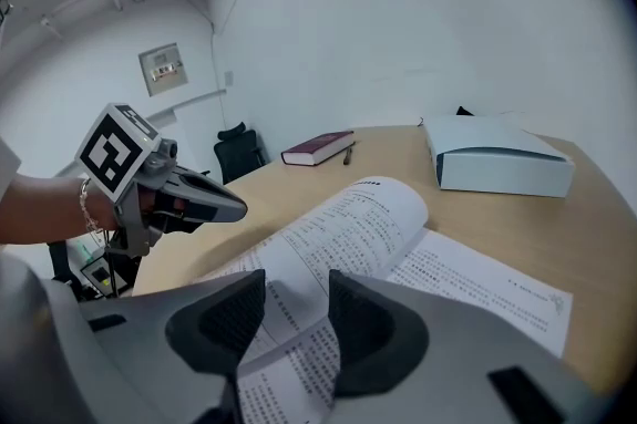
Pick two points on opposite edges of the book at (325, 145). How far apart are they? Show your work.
True size ≈ 23.9 cm
Opposite edges: (287, 163), (352, 134)
Size in pixels = √((352 − 287)² + (163 − 134)²) = 71 px
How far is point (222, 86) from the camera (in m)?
1.69
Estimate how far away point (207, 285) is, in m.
0.07
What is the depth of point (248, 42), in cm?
111.4
